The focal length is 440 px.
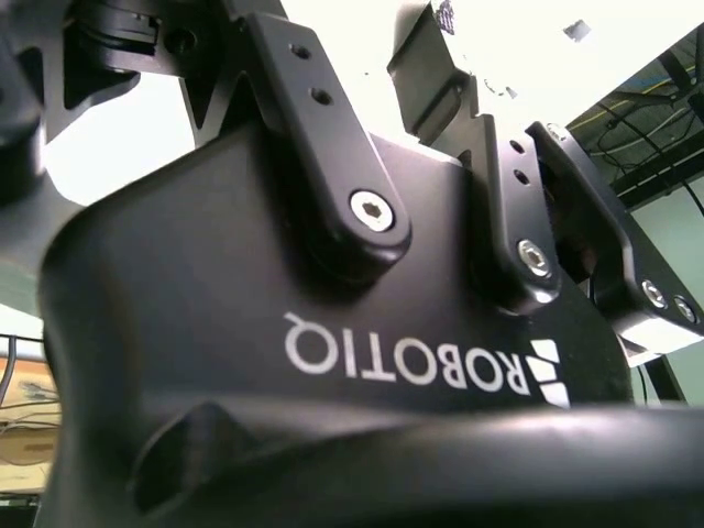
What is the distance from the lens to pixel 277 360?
0.201 ft

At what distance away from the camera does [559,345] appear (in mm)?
89

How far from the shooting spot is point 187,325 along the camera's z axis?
0.058m

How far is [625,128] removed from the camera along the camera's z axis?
132.0 centimetres

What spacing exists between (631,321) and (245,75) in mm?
108

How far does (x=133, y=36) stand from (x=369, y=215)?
88mm

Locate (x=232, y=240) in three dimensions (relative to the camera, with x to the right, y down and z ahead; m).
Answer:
(-0.018, -0.003, 0.069)

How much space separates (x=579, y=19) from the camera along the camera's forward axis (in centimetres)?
17.0

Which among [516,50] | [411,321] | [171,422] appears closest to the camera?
[171,422]

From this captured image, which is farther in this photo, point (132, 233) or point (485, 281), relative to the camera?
point (485, 281)

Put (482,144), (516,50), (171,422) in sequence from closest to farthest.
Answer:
(171,422) → (482,144) → (516,50)

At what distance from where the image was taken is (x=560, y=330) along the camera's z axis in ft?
0.302

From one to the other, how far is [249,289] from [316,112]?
38 mm

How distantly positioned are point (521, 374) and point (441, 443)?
3.2 centimetres

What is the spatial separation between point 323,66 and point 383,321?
2.24 inches

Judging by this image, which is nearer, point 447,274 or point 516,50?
point 447,274

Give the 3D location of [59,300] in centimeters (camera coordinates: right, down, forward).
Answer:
(-4.0, 0.5, 6.0)

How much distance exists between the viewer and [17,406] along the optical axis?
109.6 centimetres

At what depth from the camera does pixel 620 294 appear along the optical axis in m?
0.107

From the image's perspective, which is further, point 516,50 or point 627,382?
point 516,50

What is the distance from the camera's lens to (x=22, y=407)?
1.100m

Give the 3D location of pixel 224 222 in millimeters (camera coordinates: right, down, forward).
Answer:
(-20, -6, 70)

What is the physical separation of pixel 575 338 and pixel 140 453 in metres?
0.085
